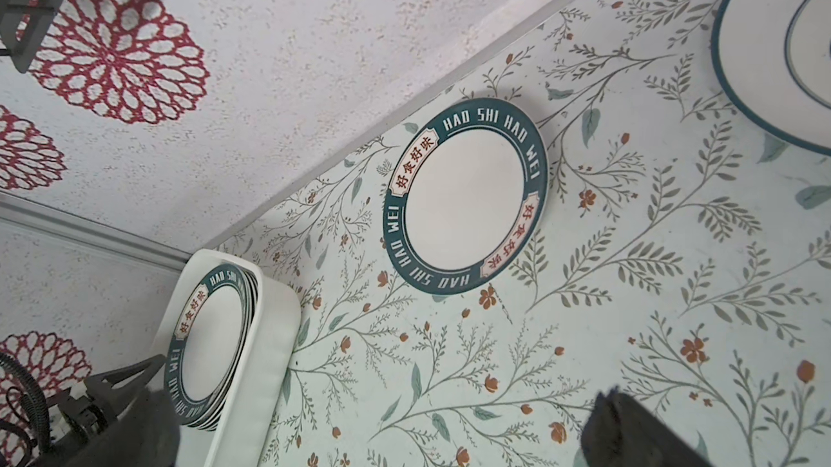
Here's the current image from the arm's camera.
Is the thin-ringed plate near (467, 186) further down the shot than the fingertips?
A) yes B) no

B)

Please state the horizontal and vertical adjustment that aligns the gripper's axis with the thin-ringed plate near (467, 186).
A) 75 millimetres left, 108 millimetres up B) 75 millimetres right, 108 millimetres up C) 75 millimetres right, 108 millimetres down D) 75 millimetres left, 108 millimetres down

C)

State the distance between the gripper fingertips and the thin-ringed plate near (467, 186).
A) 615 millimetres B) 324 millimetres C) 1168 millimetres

B)

